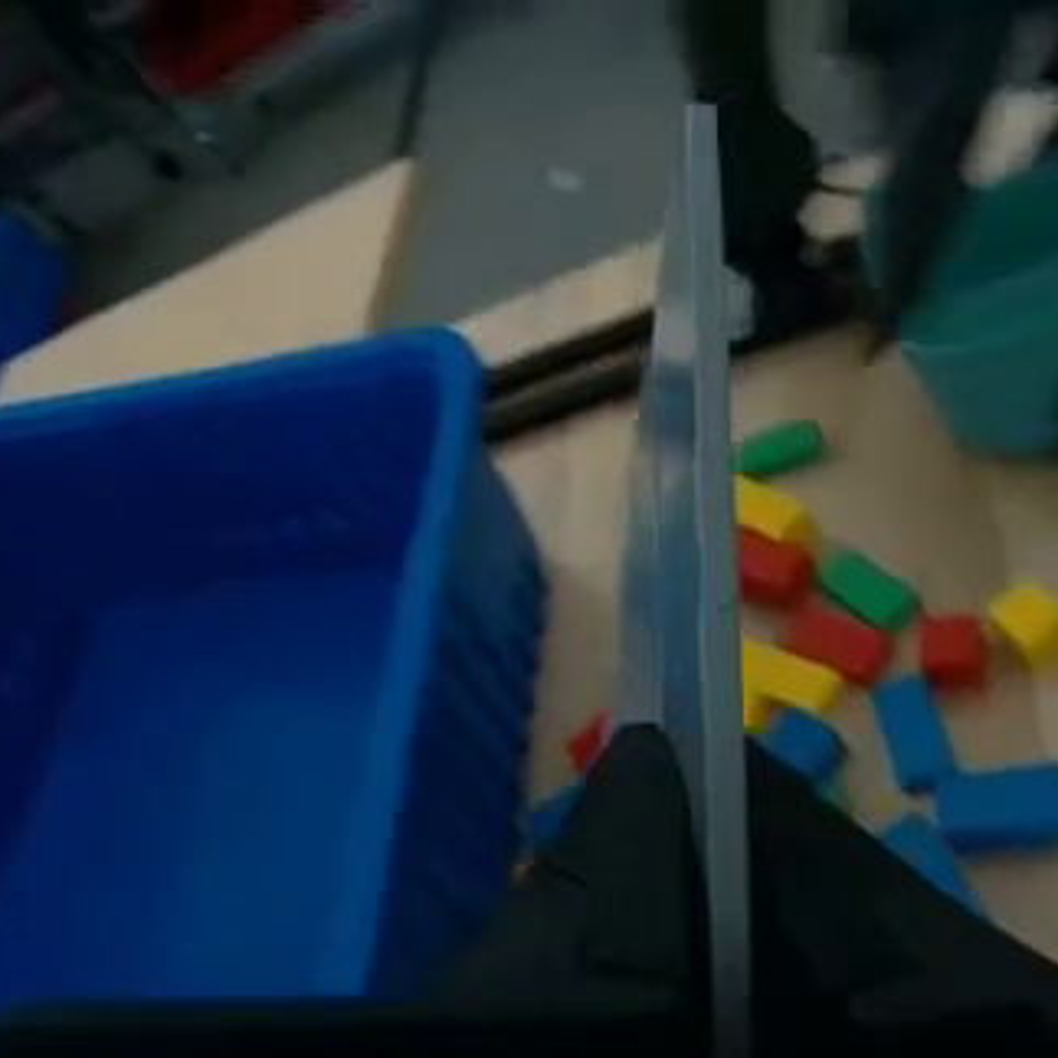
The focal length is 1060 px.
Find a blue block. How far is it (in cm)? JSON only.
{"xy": [1003, 807], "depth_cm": 50.1}
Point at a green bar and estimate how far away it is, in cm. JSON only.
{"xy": [787, 447], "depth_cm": 70.7}
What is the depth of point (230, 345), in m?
1.166
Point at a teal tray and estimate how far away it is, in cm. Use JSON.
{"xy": [1056, 227], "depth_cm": 64.6}
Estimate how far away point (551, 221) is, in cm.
253.2
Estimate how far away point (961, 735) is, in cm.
55.9
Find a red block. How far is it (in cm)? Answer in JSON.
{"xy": [836, 640], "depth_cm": 61.3}
